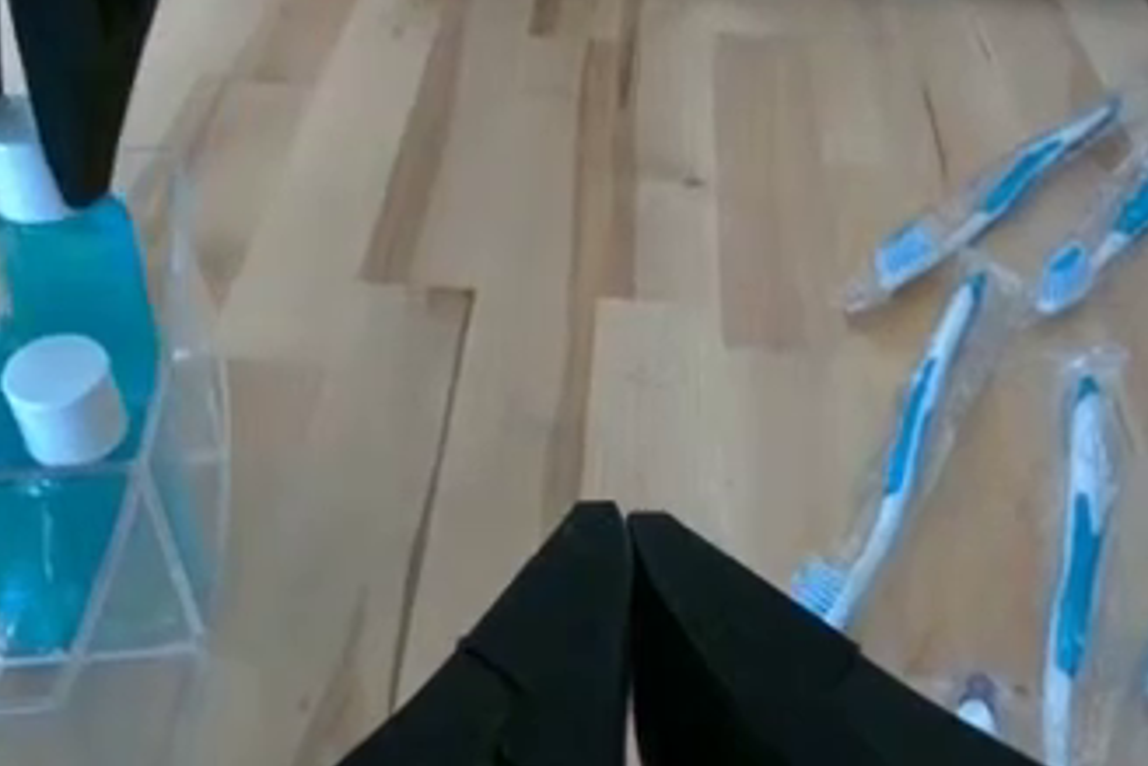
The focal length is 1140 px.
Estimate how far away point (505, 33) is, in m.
0.54
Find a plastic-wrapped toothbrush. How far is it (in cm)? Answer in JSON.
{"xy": [918, 246], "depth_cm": 41.4}
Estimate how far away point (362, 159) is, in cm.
46.7
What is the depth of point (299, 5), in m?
0.56
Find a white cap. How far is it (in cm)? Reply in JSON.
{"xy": [64, 396], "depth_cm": 23.9}
